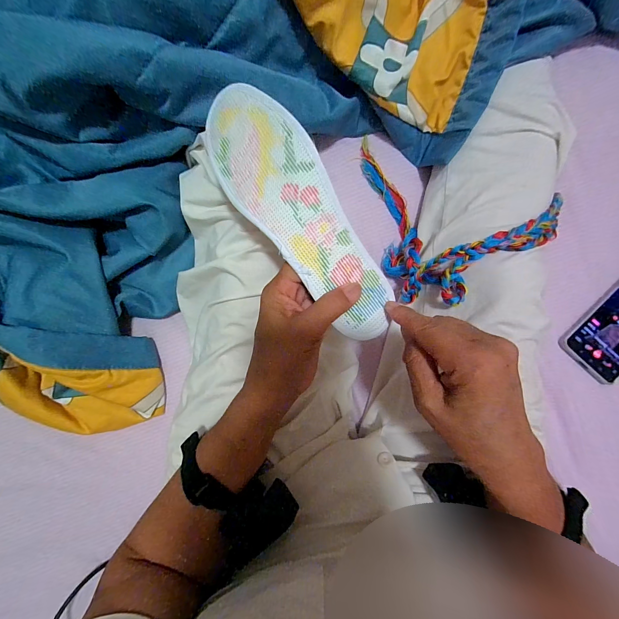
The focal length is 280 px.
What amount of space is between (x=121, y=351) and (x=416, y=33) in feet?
1.540

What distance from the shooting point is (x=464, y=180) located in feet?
1.021

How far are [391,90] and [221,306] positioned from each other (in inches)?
11.34

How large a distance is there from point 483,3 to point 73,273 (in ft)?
1.626

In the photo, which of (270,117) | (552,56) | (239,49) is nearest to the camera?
(270,117)

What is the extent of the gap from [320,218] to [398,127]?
205 mm

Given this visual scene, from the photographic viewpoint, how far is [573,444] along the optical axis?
35.5 cm

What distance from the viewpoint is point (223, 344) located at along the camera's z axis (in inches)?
11.29

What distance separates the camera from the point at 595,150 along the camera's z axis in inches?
13.48

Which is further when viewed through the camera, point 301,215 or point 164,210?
point 164,210

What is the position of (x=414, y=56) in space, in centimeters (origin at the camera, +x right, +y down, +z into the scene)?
(11.1, -26.5, 29.8)

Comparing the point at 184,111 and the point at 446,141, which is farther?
the point at 446,141

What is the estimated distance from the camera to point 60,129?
0.266 metres

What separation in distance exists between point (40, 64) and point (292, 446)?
1.313 feet

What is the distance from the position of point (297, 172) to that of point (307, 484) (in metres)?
0.289

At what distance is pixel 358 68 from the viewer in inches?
11.34

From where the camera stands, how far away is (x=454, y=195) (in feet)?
1.046

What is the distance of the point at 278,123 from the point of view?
213 mm

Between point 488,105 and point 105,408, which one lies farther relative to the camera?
point 105,408

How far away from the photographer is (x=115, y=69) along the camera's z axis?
23.5cm

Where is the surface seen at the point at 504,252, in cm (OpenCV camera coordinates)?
(19.0, -5.6, 27.6)

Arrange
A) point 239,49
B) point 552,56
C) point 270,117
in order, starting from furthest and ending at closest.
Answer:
point 552,56 > point 239,49 > point 270,117

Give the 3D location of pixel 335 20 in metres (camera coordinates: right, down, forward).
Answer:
(0.024, -0.269, 0.264)
